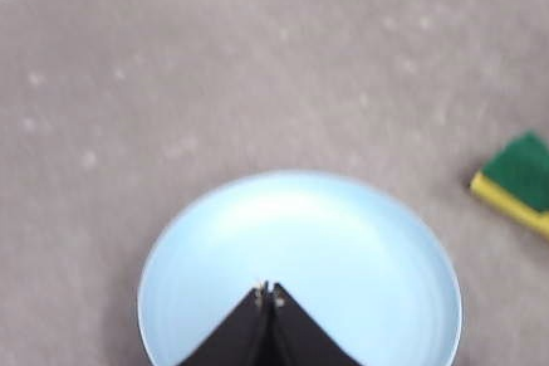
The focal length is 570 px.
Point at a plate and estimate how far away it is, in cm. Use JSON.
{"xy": [352, 254], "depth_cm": 39.9}
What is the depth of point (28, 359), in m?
0.352
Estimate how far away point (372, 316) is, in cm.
36.5
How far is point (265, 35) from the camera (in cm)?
61.8
